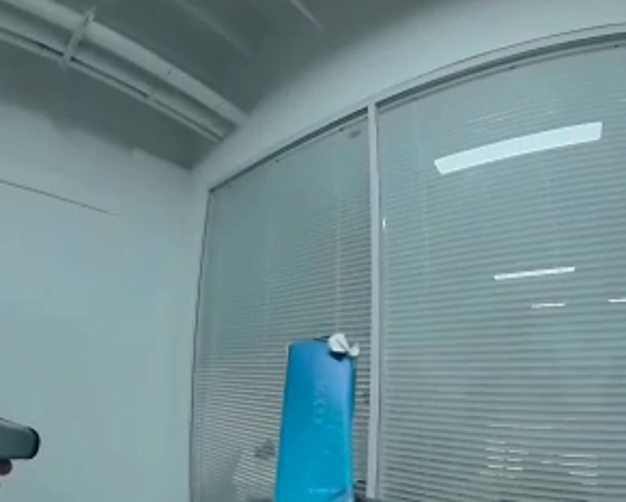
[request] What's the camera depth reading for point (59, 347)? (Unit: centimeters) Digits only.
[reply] 131.5
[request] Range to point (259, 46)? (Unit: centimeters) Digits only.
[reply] 219.8
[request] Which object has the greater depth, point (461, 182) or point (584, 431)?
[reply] point (461, 182)
